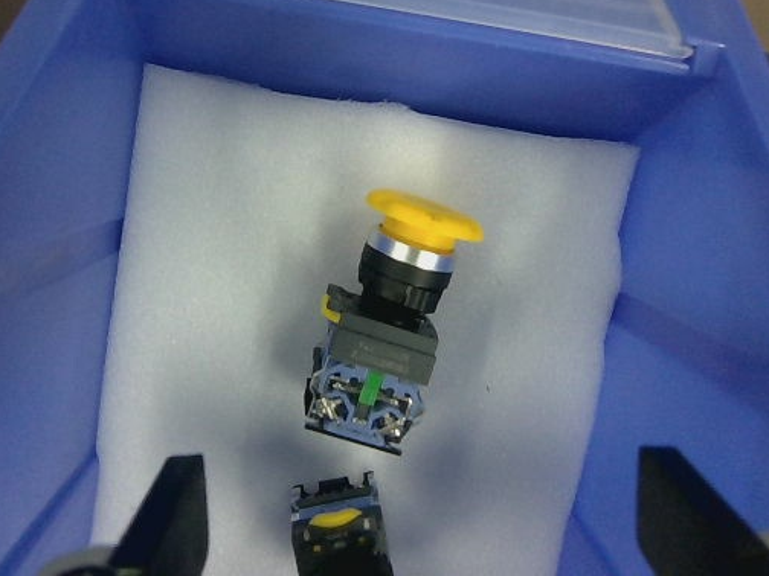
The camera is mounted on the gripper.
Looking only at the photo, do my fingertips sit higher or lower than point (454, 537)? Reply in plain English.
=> In the photo, the fingertips appear higher than point (454, 537).
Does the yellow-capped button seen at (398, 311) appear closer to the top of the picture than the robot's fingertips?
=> Yes.
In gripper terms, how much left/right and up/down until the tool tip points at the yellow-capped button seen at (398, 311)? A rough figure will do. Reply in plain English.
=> Shift it 2 mm left and 21 mm up.
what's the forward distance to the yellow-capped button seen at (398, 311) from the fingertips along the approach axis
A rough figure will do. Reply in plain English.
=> Roughly 59 mm.
